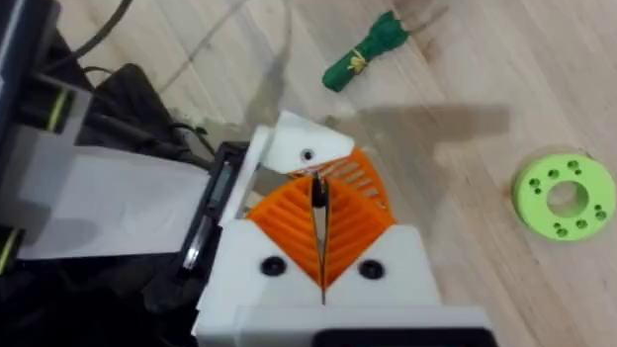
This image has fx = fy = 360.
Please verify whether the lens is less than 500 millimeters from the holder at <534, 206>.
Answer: Yes
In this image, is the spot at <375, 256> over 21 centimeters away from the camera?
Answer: No
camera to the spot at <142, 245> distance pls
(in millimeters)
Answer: 208 millimeters
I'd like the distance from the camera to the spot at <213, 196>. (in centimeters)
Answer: 23.1 centimeters
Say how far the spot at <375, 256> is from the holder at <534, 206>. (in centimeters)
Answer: 29.4 centimeters
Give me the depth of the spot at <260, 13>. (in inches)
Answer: 15.8 inches
